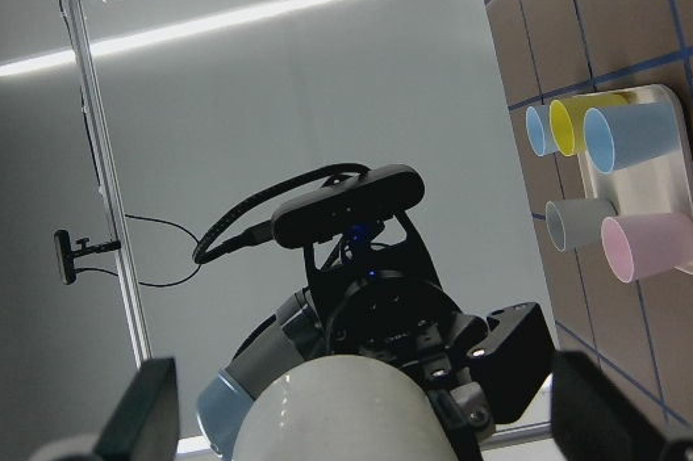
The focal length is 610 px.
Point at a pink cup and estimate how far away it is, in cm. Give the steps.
Location: (645, 246)
Opposite edges: (644, 215), (659, 272)
Size in pixels = sqrt((659 - 644)^2 + (272 - 215)^2) = 59 px
Actual size: about 6.4 cm
Distance = focal length * actual size / size in pixels = 610 * 6.4 / 59 = 66.2 cm
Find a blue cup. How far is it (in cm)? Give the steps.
Location: (626, 135)
Opposite edges: (629, 106), (634, 165)
Size in pixels = sqrt((634 - 629)^2 + (165 - 106)^2) = 59 px
Actual size: about 6.5 cm
Distance = focal length * actual size / size in pixels = 610 * 6.5 / 59 = 67.2 cm
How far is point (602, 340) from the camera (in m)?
1.063
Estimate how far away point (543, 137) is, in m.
0.907
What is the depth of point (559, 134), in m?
0.830
